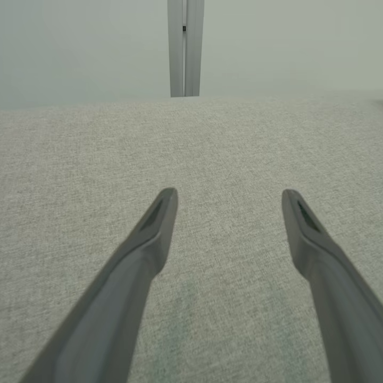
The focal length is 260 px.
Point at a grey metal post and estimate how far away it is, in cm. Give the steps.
Position in the image: (185, 48)
Edges: (169, 48), (201, 48)
Span in pixels = 201 − 169 = 32 px
True span ≈ 7.5 cm
Distance = focal length × true span ÷ span in pixels = 260 × 7.5 ÷ 32 = 60.9 cm
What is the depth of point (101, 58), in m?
0.54
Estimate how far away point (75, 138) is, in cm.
23.7
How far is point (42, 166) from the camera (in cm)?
20.1
